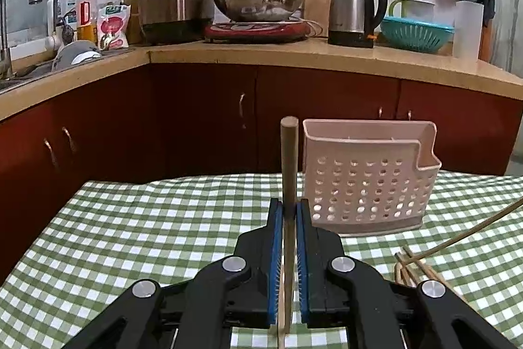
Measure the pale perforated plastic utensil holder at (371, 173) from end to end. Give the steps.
Physical size ≈ 15.4 cm
Endpoints: (370, 233), (372, 120)
Size in pixels = √((372 - 370)² + (233 - 120)²) = 113 px
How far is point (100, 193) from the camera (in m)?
0.429
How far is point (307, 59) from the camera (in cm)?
67.3
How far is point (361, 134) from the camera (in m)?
0.378
